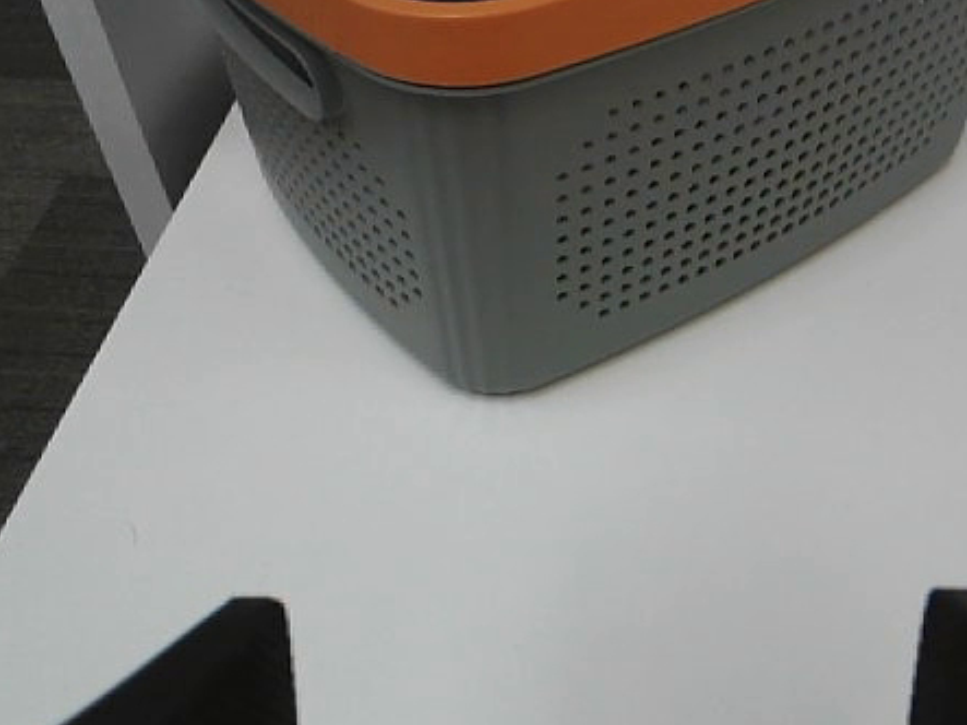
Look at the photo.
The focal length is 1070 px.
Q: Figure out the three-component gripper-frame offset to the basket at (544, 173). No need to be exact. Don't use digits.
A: Left: two centimetres; up: one centimetre; forward: twenty-eight centimetres.
